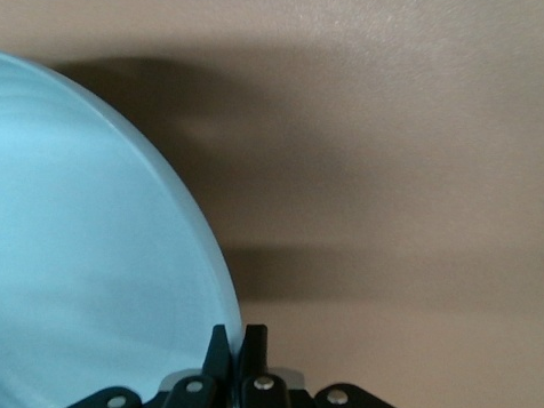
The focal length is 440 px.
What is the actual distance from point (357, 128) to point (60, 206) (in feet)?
0.431

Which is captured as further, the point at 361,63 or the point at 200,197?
the point at 200,197

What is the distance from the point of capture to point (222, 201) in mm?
199

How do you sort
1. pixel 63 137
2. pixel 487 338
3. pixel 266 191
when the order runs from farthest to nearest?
pixel 487 338
pixel 266 191
pixel 63 137

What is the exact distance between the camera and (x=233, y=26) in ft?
0.573

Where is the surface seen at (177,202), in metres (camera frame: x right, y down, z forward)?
(-0.030, 0.000, 0.142)

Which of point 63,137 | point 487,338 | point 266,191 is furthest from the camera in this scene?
point 487,338

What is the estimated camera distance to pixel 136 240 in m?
0.183

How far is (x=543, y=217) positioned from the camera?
0.645 ft

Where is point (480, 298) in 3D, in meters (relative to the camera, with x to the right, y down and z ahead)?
(0.099, 0.045, 0.212)

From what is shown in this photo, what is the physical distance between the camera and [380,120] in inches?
7.30

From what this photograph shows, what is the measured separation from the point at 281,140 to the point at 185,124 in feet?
0.137

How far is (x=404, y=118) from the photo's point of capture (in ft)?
0.606

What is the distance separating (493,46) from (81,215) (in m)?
0.183

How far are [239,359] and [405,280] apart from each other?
10.2 centimetres

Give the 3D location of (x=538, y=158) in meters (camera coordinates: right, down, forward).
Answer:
(0.114, -0.020, 0.188)

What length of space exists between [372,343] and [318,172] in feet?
0.302

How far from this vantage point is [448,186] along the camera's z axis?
0.194 m

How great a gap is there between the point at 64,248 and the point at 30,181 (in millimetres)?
33

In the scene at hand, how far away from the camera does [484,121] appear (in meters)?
0.184

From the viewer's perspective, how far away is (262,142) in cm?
19.0

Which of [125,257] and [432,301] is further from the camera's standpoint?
[432,301]
